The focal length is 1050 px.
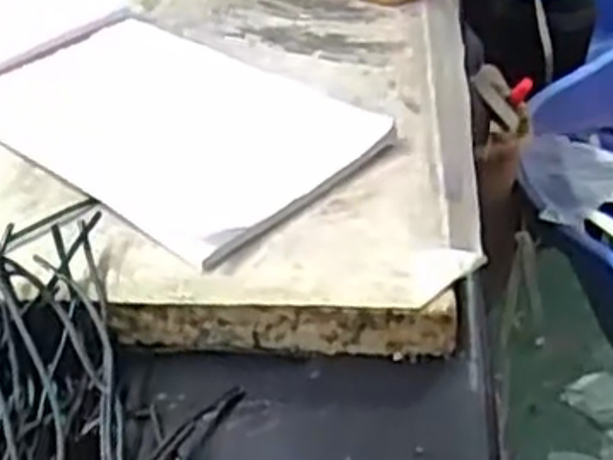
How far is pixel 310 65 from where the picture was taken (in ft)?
1.916

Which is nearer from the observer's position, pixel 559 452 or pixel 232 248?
pixel 232 248

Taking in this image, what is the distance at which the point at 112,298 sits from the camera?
0.425 meters

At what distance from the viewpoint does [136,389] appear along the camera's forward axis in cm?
41.7

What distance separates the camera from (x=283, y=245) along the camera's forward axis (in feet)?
1.472

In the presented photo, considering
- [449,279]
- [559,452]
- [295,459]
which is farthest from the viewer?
[559,452]

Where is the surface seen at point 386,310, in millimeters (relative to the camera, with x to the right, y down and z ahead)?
(30, 30, 419)

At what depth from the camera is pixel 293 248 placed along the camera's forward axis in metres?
0.446

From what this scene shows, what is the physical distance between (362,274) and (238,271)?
50mm

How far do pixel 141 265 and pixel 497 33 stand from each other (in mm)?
548

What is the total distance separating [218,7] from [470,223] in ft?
0.828

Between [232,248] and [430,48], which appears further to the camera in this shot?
[430,48]

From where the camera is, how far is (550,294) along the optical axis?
1321 mm

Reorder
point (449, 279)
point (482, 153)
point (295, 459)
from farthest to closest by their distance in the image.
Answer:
point (482, 153)
point (449, 279)
point (295, 459)

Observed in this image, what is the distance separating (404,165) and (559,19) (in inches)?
15.65

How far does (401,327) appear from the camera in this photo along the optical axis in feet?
1.387

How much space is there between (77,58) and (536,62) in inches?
19.43

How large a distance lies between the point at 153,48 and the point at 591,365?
0.936m

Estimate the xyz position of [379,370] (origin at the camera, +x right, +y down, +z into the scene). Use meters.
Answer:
(0.028, 0.054, 0.427)

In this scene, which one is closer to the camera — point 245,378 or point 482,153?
point 245,378

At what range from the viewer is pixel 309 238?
45.1cm

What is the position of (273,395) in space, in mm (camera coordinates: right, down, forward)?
(-13, 63, 414)

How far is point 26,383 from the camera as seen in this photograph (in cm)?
39.3
